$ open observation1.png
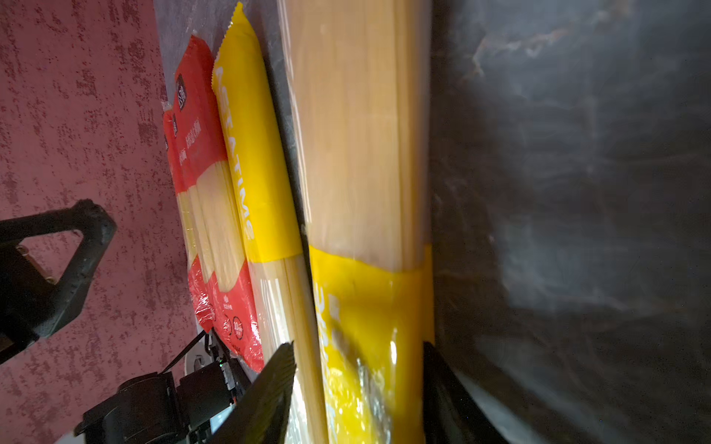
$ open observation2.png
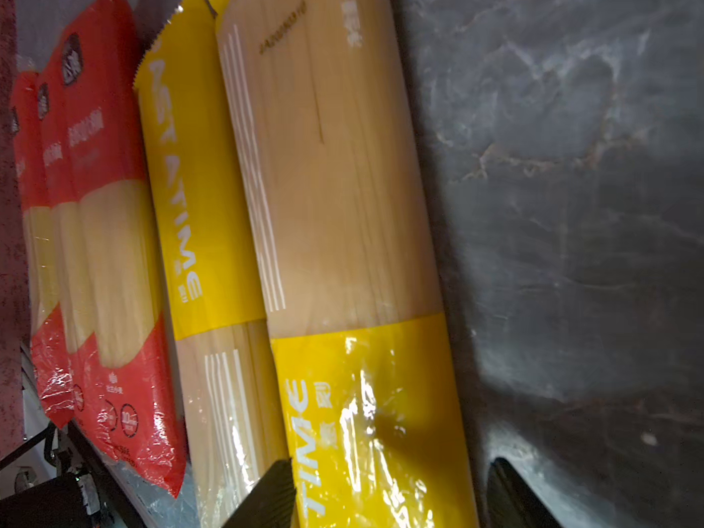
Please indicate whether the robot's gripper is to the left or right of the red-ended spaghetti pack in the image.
right
